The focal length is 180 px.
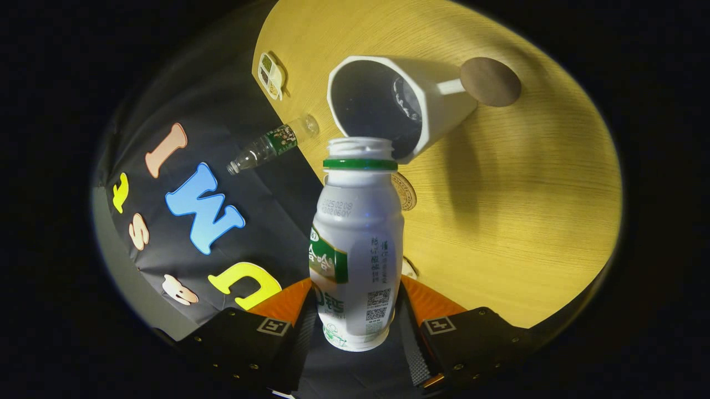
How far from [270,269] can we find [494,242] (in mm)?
775

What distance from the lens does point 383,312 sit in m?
0.094

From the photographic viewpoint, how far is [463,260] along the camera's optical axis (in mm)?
270

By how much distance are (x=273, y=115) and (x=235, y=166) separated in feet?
1.620

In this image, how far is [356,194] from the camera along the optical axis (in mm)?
83

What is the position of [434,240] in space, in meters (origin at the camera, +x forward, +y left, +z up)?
(0.303, -0.136, -0.081)

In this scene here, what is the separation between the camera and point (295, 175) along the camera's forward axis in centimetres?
70.1

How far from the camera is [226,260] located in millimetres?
558

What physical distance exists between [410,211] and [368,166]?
0.240 m

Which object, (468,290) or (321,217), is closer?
(321,217)

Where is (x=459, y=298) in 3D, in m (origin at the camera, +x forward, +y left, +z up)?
(0.350, -0.265, -0.297)

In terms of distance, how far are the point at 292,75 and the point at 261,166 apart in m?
0.481

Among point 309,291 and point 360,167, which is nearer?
point 360,167

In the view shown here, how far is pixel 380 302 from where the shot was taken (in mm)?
90

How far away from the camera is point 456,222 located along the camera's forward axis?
23.7 centimetres

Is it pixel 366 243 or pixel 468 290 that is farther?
pixel 468 290

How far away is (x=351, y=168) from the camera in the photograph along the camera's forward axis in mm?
81

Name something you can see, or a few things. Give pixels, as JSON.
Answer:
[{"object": "small white tray", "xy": [270, 75]}, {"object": "cup", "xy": [388, 108]}, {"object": "clear plastic bottle", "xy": [272, 144]}, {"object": "wooden table", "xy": [527, 210]}, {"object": "round brown coaster", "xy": [491, 81]}]
